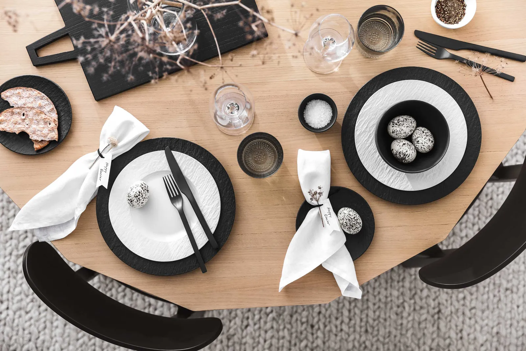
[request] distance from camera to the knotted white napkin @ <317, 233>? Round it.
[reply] 101 cm
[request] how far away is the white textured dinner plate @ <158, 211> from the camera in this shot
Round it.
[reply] 101 cm
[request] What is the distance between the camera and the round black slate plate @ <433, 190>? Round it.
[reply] 101 cm
